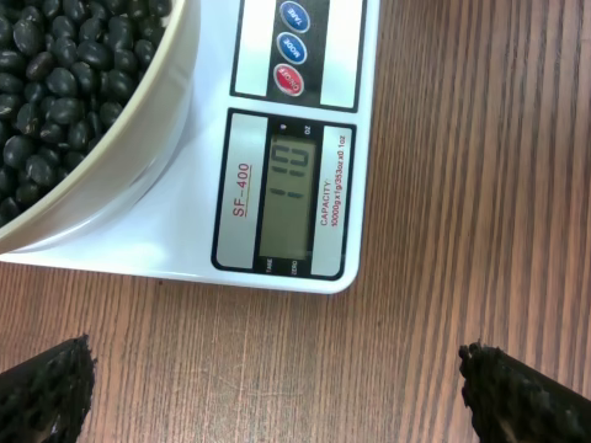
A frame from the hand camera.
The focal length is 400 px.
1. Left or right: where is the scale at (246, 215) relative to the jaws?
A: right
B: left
B
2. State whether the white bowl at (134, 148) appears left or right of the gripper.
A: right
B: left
B
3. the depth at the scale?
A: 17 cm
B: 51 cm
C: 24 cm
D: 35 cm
A
